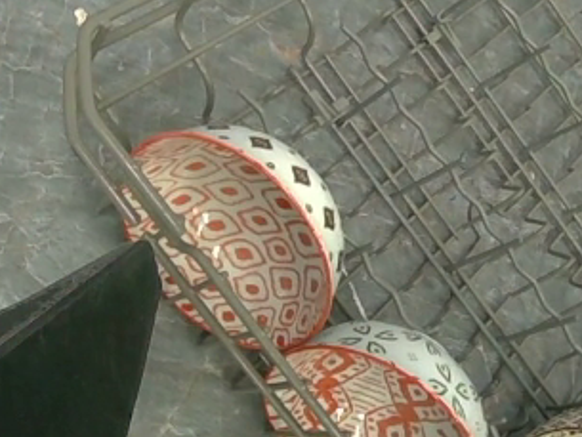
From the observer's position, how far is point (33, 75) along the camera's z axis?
1.301 feet

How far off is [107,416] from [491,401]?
1.266 ft

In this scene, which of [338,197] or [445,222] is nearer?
[338,197]

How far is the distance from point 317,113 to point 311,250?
156mm

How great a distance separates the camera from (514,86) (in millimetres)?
556

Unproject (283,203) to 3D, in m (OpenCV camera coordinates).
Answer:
(-0.003, -0.007, 0.338)

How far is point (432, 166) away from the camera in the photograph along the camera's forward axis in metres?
0.502

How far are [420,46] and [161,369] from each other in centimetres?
28.6

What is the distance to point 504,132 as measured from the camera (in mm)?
539

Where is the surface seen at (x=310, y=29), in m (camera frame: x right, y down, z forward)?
(0.013, -0.123, 0.480)

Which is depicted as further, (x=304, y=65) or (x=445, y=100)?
(x=445, y=100)

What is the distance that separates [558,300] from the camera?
52.4cm

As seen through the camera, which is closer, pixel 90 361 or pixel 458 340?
pixel 90 361

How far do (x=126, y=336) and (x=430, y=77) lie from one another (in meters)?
0.418

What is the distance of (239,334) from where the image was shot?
373 millimetres

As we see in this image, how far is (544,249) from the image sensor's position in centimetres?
52.9

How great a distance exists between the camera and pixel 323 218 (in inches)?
12.55

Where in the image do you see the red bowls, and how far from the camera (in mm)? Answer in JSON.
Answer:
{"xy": [245, 228], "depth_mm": 356}
